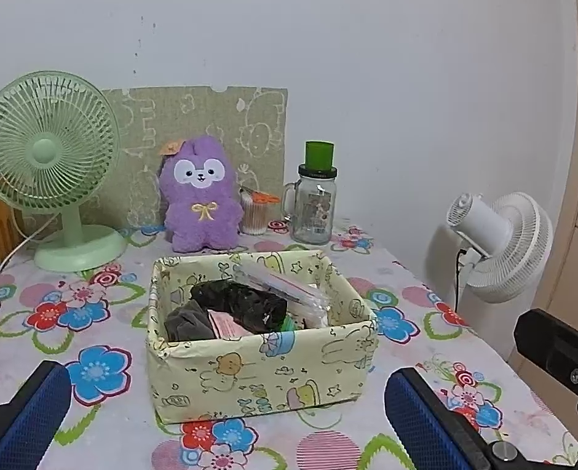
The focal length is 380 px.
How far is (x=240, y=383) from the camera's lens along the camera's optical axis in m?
0.294

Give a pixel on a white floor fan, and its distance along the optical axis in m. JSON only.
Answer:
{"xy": [505, 246], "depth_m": 0.812}

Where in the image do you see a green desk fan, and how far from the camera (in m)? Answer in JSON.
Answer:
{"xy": [51, 157], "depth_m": 0.431}

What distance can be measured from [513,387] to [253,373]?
325 millimetres

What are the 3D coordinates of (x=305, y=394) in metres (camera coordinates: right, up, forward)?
(0.019, -0.144, 0.324)

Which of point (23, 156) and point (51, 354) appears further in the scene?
point (23, 156)

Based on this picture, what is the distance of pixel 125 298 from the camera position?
0.488 meters

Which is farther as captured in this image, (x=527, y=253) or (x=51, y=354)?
(x=527, y=253)

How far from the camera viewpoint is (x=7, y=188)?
43.0 centimetres

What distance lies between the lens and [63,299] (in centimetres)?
46.5

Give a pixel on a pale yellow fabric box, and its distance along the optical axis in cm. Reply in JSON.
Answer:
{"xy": [258, 374], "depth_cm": 29.5}

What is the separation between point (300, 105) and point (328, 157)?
6.45 inches

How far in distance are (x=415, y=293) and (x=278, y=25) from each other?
562 mm

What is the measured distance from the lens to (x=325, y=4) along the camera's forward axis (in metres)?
0.692

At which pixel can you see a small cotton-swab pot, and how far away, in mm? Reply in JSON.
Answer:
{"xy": [255, 210], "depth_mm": 716}

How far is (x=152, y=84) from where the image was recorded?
0.648 meters

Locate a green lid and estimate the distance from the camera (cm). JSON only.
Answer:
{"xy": [318, 155], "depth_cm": 66.5}

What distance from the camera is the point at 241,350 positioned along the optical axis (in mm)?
279

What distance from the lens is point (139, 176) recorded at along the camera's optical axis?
704mm

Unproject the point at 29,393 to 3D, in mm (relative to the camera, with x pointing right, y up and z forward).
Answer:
(-67, -42, 76)

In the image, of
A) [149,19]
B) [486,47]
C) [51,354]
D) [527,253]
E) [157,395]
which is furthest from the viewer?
[486,47]

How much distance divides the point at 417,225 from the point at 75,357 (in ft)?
2.800

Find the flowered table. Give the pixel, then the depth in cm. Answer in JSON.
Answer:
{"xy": [124, 459], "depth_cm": 25.4}
